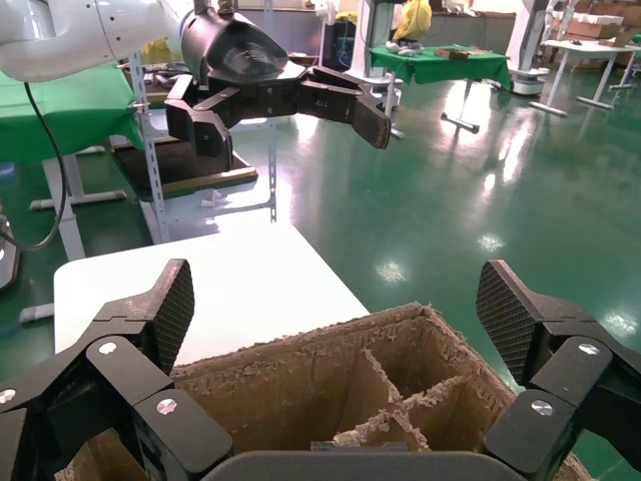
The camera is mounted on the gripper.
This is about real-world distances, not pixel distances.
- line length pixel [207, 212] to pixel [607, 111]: 5.32 meters
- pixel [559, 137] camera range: 4.29 meters
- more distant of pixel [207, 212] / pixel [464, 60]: pixel [464, 60]
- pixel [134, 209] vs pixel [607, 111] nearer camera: pixel [134, 209]
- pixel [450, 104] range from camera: 4.99 meters
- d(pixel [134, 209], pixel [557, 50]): 6.14 meters
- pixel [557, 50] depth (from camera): 6.09 meters
